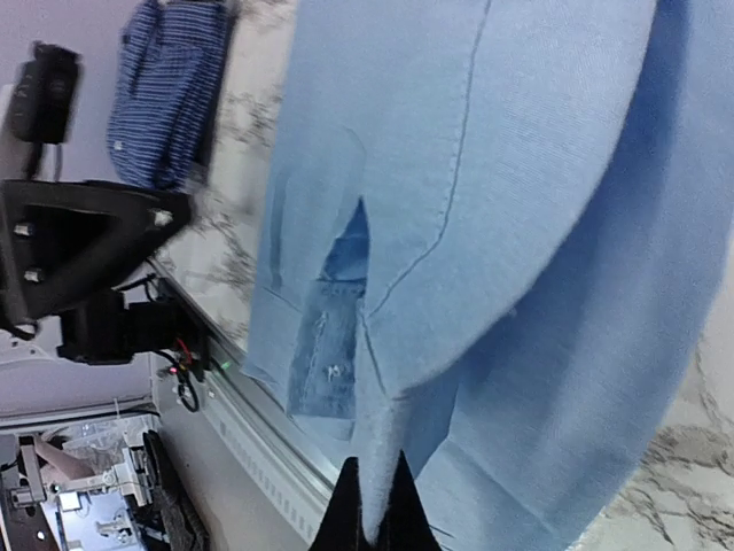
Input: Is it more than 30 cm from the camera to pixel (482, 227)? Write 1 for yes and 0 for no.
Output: 0
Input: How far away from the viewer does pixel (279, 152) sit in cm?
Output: Pixel (279, 152) sits about 25.1 cm away.
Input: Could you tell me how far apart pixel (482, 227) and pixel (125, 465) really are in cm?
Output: 138.8 cm
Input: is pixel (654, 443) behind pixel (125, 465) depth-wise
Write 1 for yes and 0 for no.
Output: 0
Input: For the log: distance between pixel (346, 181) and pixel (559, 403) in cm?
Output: Just about 14.4 cm.
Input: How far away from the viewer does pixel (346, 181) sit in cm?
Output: The camera is 20.1 cm from pixel (346, 181).
